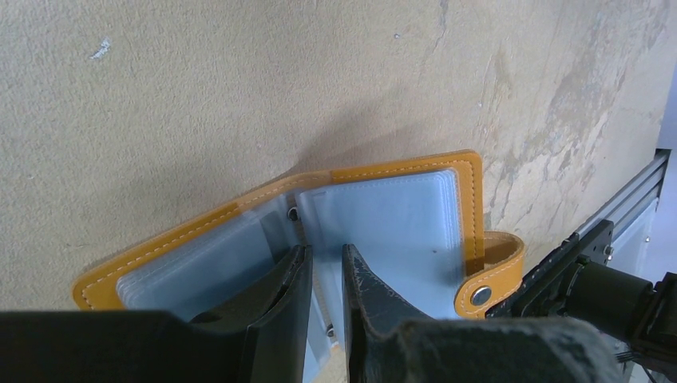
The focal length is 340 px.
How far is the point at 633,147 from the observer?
16.32 inches

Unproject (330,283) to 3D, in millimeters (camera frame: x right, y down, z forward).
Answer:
(-6, 41, 160)

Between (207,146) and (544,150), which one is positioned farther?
(544,150)

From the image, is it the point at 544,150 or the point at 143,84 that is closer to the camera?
the point at 143,84

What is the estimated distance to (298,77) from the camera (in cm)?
13.6

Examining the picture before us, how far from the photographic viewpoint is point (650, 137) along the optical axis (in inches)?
17.44

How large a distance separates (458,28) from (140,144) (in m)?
0.164

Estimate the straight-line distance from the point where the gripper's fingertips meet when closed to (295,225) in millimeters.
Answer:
18

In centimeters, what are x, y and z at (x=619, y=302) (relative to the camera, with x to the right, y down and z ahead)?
(25.2, 9.9, 31.0)

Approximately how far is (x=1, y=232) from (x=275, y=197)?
8.2 cm

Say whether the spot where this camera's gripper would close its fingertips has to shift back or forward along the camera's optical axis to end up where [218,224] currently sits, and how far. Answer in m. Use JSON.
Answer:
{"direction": "back", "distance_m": 0.019}

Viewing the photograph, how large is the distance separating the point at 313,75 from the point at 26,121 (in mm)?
92

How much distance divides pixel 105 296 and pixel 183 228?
0.102ft

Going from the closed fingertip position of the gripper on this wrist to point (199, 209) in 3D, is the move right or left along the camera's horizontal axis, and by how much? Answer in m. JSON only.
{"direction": "left", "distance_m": 0.045}

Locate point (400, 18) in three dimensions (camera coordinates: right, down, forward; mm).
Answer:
(26, -82, 158)

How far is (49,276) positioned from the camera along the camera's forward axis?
104 millimetres

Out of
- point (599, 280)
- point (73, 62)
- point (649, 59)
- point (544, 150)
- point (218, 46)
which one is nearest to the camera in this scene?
point (73, 62)

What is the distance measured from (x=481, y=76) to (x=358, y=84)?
94 millimetres

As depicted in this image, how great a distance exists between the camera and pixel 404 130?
0.583 feet

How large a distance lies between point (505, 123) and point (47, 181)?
24.2cm

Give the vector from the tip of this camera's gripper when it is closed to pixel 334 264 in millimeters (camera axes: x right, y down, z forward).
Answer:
(3, 6, 6)

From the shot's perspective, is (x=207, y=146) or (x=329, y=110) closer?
(x=207, y=146)

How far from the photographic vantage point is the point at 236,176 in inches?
5.17

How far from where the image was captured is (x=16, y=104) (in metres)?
0.091

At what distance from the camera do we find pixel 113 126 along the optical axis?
104mm

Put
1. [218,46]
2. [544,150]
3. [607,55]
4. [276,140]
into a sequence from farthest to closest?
[607,55] > [544,150] > [276,140] > [218,46]

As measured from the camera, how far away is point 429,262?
0.476ft
